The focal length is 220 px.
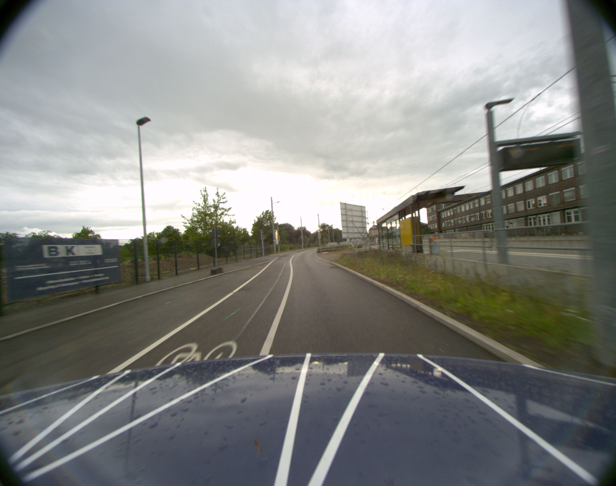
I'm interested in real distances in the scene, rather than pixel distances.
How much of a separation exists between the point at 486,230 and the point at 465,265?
7013 centimetres

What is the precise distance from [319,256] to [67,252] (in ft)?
69.9

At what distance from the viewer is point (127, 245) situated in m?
9.76

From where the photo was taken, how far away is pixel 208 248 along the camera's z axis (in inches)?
1451

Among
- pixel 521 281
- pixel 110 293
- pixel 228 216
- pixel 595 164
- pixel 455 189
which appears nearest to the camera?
pixel 595 164

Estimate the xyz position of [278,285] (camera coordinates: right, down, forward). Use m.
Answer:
(-1.30, 1.69, 9.06)

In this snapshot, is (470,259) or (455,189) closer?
(470,259)

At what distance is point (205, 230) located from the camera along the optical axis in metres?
37.5

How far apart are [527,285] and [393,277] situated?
3402mm

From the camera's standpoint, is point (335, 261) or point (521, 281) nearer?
point (521, 281)

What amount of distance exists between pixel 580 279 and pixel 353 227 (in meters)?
14.0

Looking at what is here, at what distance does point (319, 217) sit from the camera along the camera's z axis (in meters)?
35.5

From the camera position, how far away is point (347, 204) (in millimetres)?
18401

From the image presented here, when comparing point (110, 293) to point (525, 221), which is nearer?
point (110, 293)

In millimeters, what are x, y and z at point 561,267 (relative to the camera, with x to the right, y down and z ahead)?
(6215, 545, 5336)

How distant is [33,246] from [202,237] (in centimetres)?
3150

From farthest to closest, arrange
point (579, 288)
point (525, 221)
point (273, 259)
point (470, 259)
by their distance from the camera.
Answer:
point (525, 221)
point (273, 259)
point (470, 259)
point (579, 288)

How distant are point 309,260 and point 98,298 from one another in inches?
622

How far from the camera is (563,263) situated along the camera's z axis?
5.73m

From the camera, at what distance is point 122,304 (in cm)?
686

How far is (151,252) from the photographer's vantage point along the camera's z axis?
1111 centimetres

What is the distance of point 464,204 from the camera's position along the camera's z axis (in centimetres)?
7087

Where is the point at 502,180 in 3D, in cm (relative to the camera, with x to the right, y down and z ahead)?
(491, -165, 549)
